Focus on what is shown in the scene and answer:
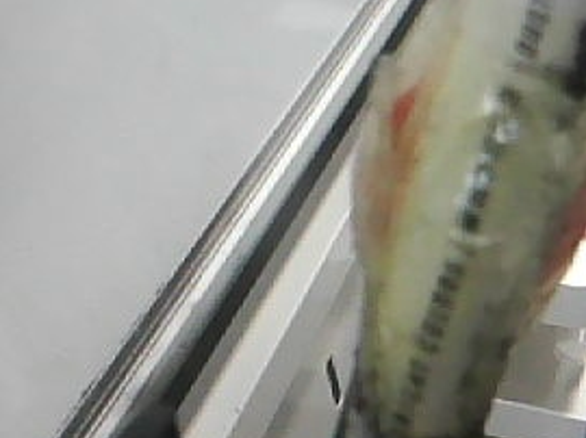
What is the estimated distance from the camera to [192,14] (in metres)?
0.278

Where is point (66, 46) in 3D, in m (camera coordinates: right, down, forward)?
(-0.049, -0.037, 0.234)

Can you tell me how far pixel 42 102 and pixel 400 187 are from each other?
0.472 feet

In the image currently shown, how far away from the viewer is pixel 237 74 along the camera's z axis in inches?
11.89

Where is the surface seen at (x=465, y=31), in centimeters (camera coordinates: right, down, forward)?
(1.5, -1.7, 9.4)

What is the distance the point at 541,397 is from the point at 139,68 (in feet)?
1.062

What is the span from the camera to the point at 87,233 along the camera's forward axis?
9.71 inches

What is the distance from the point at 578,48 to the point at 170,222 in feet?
0.640

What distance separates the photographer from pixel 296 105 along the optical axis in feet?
1.107

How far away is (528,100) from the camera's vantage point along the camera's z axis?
3.65 inches

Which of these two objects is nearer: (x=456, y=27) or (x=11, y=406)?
(x=456, y=27)

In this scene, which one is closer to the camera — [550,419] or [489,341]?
[489,341]

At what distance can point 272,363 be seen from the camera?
0.330m

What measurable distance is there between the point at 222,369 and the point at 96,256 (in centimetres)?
8.5

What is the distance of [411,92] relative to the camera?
0.100 m

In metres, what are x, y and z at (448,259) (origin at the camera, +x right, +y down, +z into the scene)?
(0.014, 0.004, 0.099)

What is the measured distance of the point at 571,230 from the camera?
0.334ft

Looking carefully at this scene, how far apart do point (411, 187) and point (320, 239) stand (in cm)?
27.0

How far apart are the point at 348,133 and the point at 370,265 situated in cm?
30.9

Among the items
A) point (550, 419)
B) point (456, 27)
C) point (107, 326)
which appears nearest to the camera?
point (456, 27)

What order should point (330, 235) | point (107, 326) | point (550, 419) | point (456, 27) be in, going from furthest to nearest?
1. point (550, 419)
2. point (330, 235)
3. point (107, 326)
4. point (456, 27)

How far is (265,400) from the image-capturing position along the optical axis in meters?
0.328

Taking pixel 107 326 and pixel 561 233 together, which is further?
pixel 107 326
